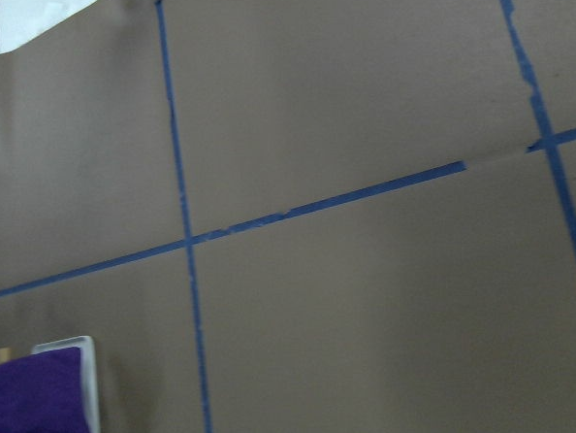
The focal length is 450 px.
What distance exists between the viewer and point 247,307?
0.504 meters

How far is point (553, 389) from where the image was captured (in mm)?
370

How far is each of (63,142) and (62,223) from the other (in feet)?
0.407

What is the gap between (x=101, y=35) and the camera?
0.665m

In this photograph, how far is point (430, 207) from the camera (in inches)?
16.97

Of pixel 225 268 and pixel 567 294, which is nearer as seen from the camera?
pixel 567 294

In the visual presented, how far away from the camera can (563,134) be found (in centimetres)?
38.8

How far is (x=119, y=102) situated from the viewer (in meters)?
0.631

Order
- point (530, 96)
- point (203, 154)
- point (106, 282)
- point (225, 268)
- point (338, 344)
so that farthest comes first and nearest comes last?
point (106, 282) → point (203, 154) → point (225, 268) → point (338, 344) → point (530, 96)

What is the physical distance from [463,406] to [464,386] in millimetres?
17

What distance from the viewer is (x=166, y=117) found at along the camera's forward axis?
23.25 inches

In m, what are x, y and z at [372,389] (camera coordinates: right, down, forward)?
(0.082, 0.166, 0.433)

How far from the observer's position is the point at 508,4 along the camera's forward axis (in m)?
0.421

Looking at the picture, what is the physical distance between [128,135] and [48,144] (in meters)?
0.164

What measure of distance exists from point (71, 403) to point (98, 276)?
6.24 inches

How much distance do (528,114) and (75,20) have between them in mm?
658

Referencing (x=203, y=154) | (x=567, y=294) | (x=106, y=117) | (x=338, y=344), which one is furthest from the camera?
(x=106, y=117)

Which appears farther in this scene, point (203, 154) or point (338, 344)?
point (203, 154)

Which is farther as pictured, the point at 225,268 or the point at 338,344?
the point at 225,268

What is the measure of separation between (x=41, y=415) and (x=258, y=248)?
0.314 meters

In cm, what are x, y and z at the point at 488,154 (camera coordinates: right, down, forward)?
(18.6, -5.7, 41.4)

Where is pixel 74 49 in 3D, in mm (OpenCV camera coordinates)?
(-329, -256, 688)

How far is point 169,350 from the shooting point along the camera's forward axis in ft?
1.780
